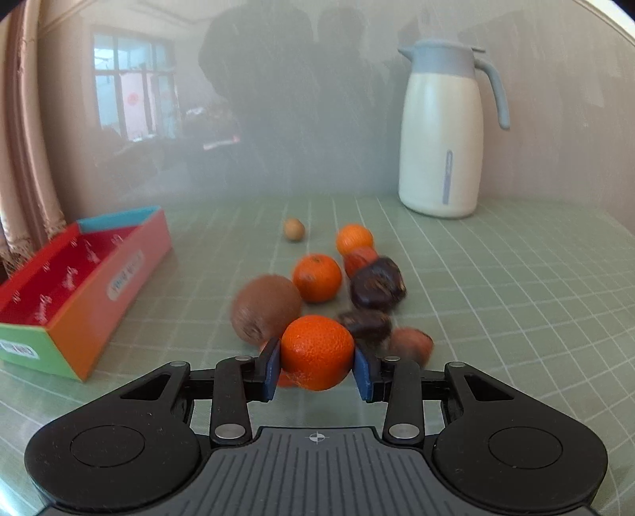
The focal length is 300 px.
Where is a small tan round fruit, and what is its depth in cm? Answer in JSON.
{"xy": [294, 229], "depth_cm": 34.6}
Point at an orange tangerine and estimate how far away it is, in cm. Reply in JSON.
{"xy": [318, 351], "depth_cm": 11.8}
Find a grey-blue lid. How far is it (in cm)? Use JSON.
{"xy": [442, 59], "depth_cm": 29.2}
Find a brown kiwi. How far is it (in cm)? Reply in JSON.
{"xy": [265, 309], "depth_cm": 19.5}
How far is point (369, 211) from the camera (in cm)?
42.9
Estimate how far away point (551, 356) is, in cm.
17.5
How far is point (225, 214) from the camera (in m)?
0.440
